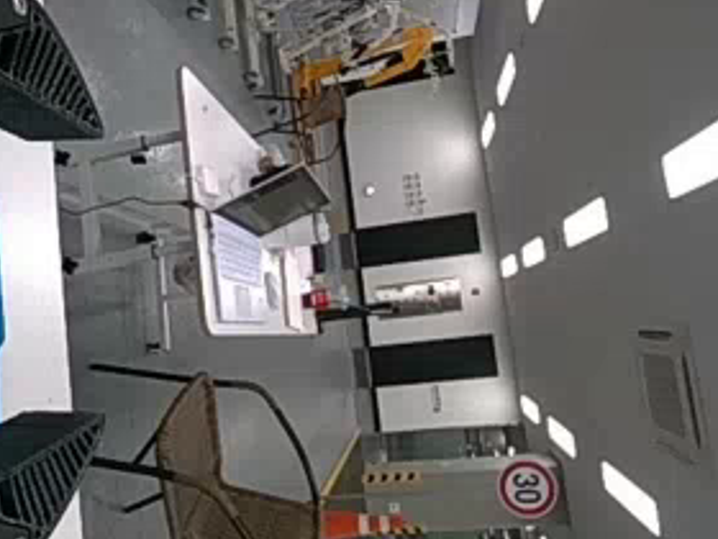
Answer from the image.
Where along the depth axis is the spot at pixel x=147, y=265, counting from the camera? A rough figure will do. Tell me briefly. Maybe 8 feet.
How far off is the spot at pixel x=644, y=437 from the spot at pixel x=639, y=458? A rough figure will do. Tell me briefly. I get 1 foot.
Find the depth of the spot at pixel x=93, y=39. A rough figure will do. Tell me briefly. That's 7 feet.
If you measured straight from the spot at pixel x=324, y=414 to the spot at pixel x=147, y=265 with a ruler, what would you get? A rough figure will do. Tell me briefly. approx 14 feet
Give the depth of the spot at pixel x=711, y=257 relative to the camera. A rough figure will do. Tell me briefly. About 11 feet from the camera.
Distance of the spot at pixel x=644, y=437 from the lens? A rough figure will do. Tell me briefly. Somewhere near 15 feet.
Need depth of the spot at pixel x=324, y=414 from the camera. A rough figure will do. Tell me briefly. Looks like 20 feet.
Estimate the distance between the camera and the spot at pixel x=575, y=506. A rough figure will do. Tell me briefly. 23 feet or so.
